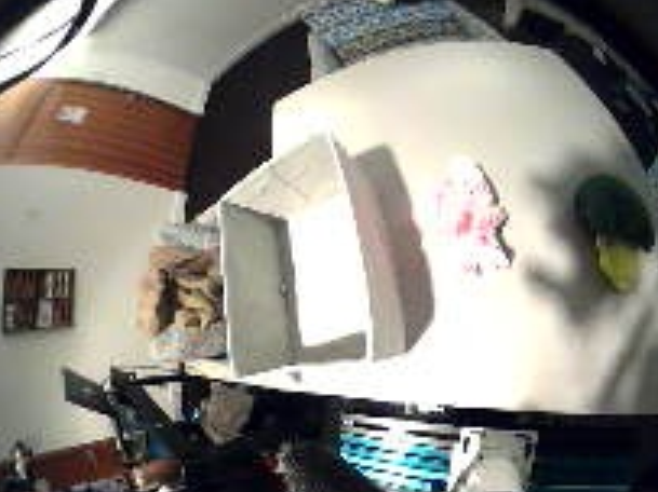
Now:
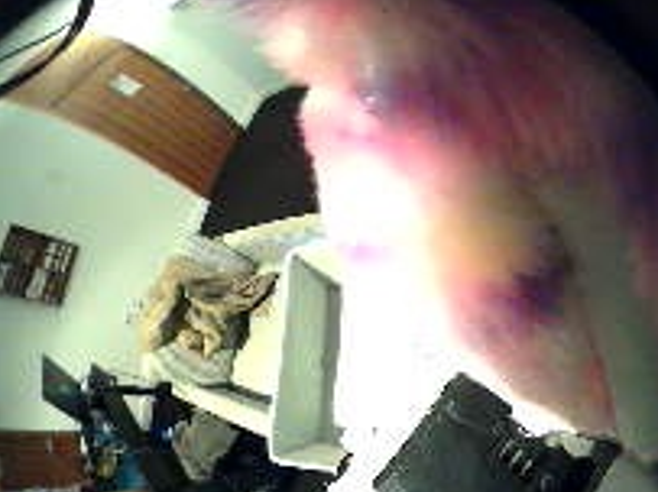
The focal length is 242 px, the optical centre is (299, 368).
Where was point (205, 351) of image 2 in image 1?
[202, 324]
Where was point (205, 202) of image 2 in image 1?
[182, 194]
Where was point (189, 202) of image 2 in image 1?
[166, 198]
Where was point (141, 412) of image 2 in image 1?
[167, 400]
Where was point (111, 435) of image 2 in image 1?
[134, 419]
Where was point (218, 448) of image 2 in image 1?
[241, 414]
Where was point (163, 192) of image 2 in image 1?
[139, 197]
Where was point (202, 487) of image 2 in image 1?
[224, 448]
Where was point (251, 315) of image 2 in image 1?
hidden
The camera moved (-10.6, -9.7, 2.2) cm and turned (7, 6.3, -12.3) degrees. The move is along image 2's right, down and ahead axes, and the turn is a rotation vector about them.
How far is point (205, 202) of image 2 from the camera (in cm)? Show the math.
In image 1: (182, 194)
Lens distortion: too large to triangulate
Depth ≈ 237.1 cm
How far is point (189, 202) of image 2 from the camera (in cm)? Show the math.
In image 1: (166, 198)
Lens distortion: too large to triangulate
Depth ≈ 222.5 cm
